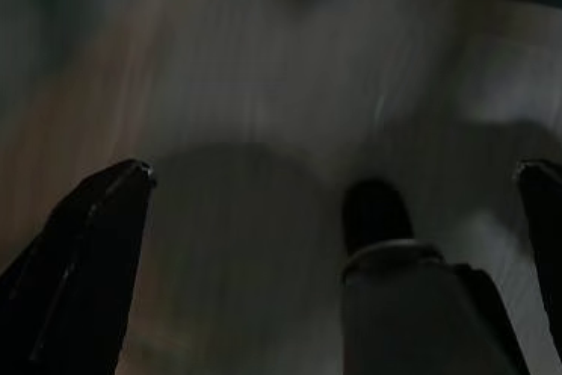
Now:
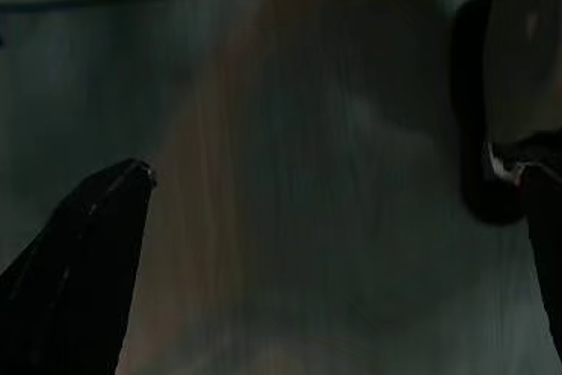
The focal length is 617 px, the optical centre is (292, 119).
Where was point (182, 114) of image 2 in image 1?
[124, 26]
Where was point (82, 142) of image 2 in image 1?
[24, 25]
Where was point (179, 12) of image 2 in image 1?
out of view
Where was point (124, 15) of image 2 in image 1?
out of view
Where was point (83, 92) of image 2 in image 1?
out of view
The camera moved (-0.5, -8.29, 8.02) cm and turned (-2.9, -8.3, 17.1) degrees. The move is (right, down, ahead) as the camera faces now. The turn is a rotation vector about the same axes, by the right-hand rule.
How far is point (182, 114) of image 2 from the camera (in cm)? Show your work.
Same point in image 1: (124, 26)
Lens distortion: small
Corrected for the turn = (124, 26) rotated by (2.9, 8.3, -17.1) degrees = (191, 37)
Disparity in y = 37 - 114 = -77 px
Pixels from centre = 37 - 119 = -82 px
Depth = (focal length * move down - pixels from centre * move ahead) / disparity = (617 * (-8.29) - (-82) * 8.02) / (-77) = (-5114.93 - (-657.64)) / (-77) = -4457.29 / (-77) = 57.9 cm
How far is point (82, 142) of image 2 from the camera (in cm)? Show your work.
Same point in image 1: (24, 25)
Lens distortion: small
Corrected for the turn = (24, 25) rotated by (2.9, 8.3, -17.1) degrees = (103, 66)
Disparity in y = 66 - 142 = -76 px
Pixels from centre = 66 - 119 = -53 px
Depth = (focal length * move down - pixels from centre * move ahead) / disparity = (617 * (-8.29) - (-53) * 8.02) / (-76) = (-5114.93 - (-425.06)) / (-76) = -4689.87 / (-76) = 61.7 cm
